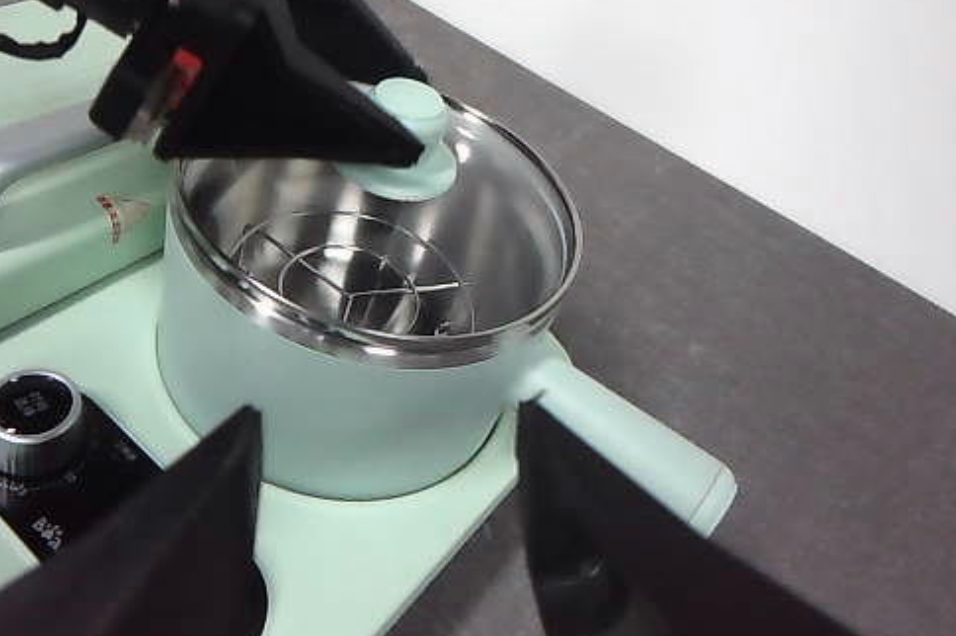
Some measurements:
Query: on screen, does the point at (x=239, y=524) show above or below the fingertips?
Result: The point at (x=239, y=524) appears below the fingertips in the frame.
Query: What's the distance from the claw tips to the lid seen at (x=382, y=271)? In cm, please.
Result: Looks like 27.1 cm.
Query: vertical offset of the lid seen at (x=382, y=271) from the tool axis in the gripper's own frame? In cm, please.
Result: Move 9.2 cm down.
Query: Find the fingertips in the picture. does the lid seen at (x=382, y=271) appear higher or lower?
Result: The lid seen at (x=382, y=271) is higher in the picture.
